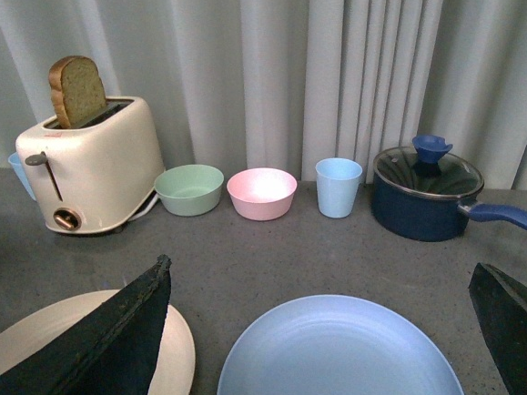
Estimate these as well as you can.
Does the part of the cream-beige plate located at (34, 332) fall inside the right half of the frame?
Answer: no
Is there more horizontal room between the cream-beige plate located at (34, 332) and the left edge of the photo than between it and the right edge?
Answer: no
